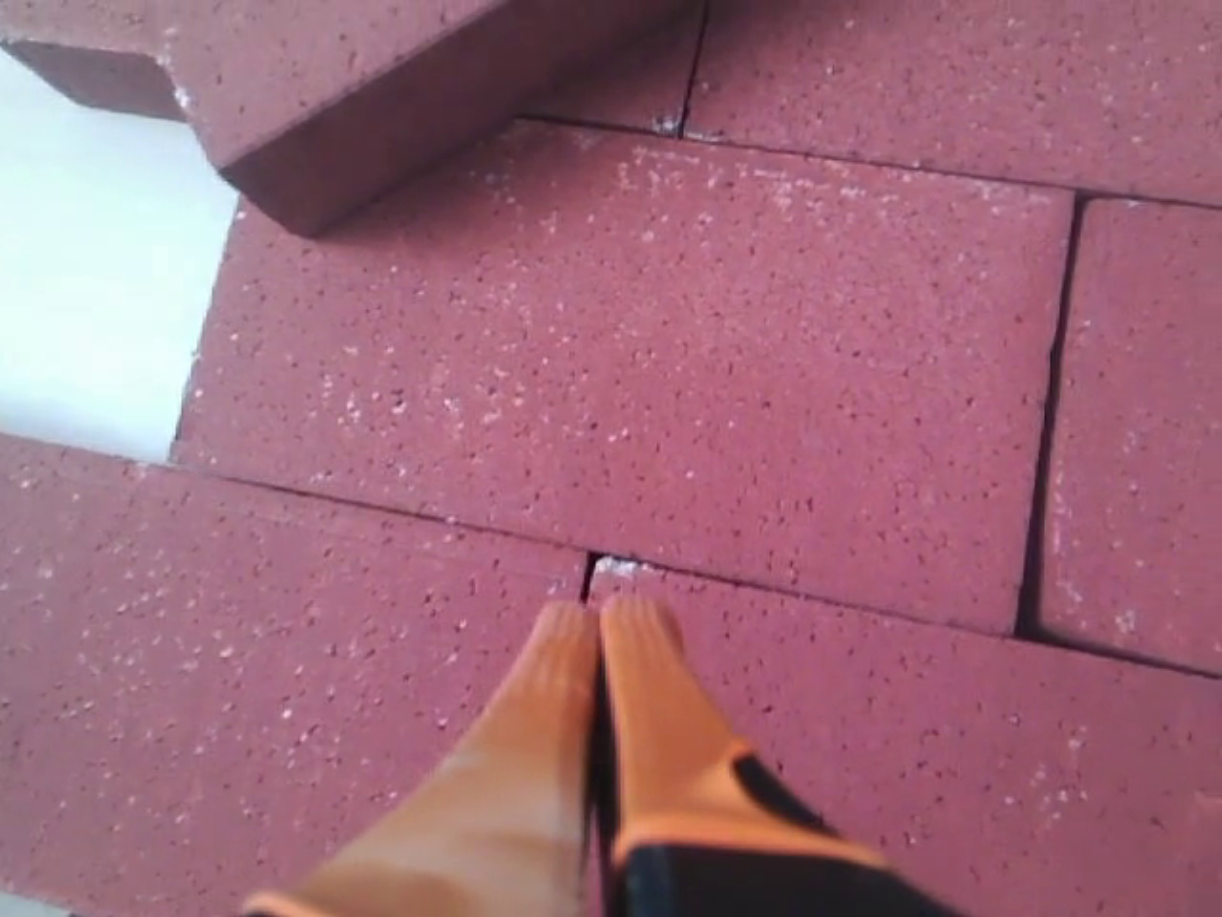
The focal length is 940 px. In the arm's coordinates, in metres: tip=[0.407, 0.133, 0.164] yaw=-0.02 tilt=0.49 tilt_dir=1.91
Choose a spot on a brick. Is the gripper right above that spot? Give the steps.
Brick: pixel (1135, 486)
Going straight down, the gripper lands at: (688, 591)
Error right in the picture ≈ 0.112 m
Error up in the picture ≈ 0.030 m
Picture right, in the arm's axes = (cos(yaw), sin(yaw)) = (cos(-0.02), sin(-0.02)) = (1.000, -0.020)
Picture up, in the arm's axes = (-sin(yaw), cos(yaw)) = (0.020, 1.000)
Move = error right * picture right + error up * picture up = 0.112 * (1.000, -0.020) + 0.030 * (0.020, 1.000) = (0.113, 0.028) m
Goal = tip + move = (0.407, 0.133) + (0.113, 0.028) = (0.520, 0.161) m
Length of the move = sqrt(0.113^2 + 0.028^2) = 0.116 m
Lined up (within 0.02 m)? 0.116 >= 0.02, so no
